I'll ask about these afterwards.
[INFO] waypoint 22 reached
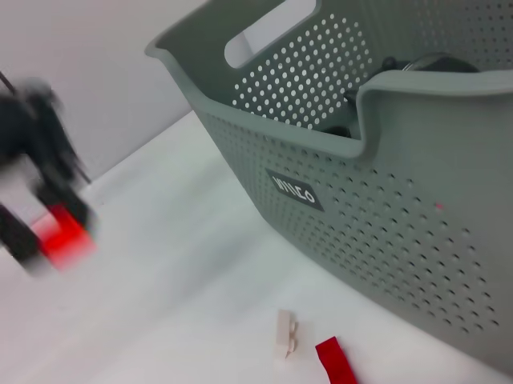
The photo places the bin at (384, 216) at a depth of 23.6 cm.
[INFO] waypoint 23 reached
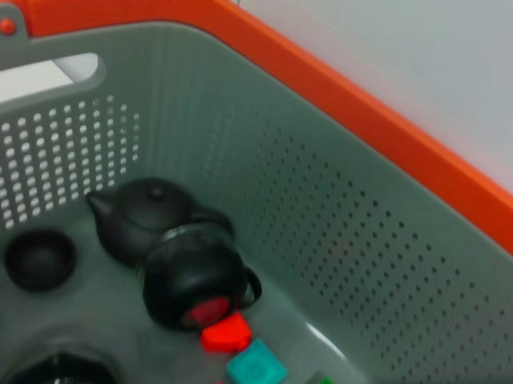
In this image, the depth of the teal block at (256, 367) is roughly 35.5 cm.
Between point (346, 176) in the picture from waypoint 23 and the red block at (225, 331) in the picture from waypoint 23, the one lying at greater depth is the red block at (225, 331) in the picture from waypoint 23.
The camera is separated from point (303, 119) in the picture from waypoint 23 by 31.1 cm.
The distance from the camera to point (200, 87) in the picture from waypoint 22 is 43.3 cm.
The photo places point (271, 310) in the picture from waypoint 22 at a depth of 38.2 cm.
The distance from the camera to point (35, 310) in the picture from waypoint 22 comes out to 55.2 cm.
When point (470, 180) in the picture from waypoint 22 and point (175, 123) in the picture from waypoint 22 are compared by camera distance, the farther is point (175, 123) in the picture from waypoint 22.
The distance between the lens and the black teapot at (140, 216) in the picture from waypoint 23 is 36.1 cm.
